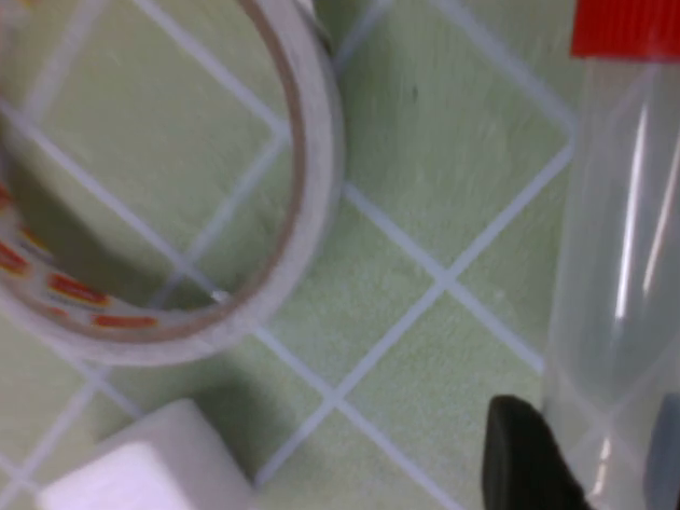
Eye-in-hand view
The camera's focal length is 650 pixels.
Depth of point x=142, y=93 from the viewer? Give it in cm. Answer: about 18.4 centimeters
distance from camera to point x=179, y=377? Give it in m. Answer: about 0.196 meters
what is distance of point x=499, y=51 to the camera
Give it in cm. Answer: about 16.4 centimeters
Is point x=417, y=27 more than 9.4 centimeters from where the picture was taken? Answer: yes
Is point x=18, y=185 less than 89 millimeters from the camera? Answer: no
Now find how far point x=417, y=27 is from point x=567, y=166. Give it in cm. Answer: about 5.2 centimeters
